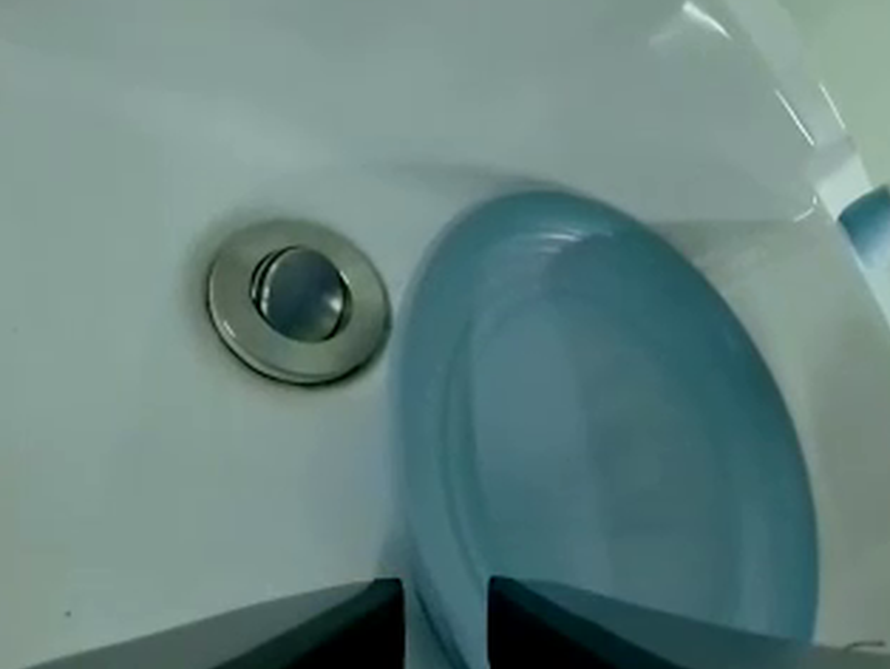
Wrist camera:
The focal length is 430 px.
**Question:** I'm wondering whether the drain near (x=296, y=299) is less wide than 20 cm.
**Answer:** yes

